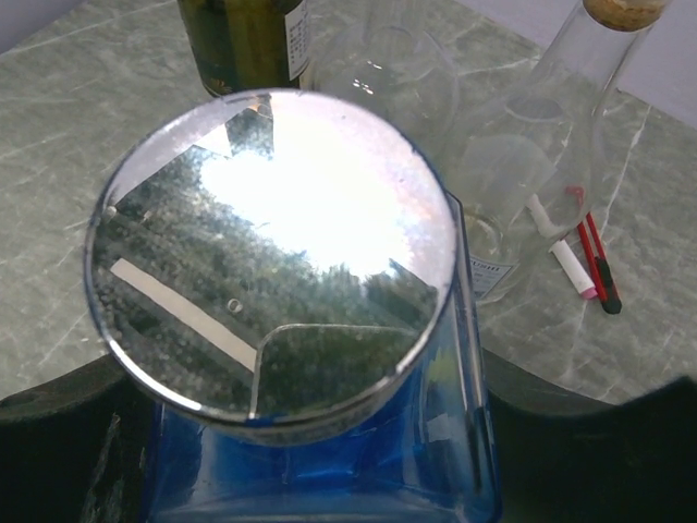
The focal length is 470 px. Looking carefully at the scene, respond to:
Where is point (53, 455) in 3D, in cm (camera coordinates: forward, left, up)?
(6.3, 4.0, -2.7)

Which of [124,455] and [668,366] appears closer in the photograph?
[124,455]

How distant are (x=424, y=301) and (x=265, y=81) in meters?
0.245

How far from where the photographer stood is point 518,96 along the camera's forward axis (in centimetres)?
23.4

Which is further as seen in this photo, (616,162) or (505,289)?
(616,162)

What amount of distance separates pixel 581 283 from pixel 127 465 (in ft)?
1.203

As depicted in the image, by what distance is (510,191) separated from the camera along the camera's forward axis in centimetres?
25.2

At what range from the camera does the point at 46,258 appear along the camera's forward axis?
370mm

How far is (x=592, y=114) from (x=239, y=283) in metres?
0.206

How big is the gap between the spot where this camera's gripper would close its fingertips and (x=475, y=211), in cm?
15.7

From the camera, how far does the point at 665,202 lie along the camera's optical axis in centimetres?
42.3

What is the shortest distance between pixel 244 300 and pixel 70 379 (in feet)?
0.140

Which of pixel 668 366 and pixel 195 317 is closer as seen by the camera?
pixel 195 317

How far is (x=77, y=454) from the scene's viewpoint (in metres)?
0.069

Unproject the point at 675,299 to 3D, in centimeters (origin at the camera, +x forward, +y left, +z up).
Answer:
(38.4, -26.2, -3.0)

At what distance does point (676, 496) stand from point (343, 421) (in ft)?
0.128

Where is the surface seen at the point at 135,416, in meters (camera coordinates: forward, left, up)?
(0.089, 0.041, -0.030)

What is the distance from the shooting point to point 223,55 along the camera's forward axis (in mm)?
262

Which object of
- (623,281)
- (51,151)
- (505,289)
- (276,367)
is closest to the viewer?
(276,367)

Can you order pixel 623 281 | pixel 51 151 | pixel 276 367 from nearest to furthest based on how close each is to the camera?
pixel 276 367
pixel 623 281
pixel 51 151

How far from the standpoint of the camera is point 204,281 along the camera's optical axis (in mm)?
69

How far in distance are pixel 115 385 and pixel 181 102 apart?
41.5cm

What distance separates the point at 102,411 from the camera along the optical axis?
3.02 inches

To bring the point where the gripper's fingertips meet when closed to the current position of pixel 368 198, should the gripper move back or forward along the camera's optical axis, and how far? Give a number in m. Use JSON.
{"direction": "back", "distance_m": 0.073}

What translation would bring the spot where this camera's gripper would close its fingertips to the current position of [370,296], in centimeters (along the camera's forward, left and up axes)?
(-7.9, -1.4, 1.3)

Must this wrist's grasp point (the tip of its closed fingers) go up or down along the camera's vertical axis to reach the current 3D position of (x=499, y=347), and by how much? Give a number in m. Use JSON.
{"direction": "down", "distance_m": 0.046}

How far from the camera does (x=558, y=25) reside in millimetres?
475
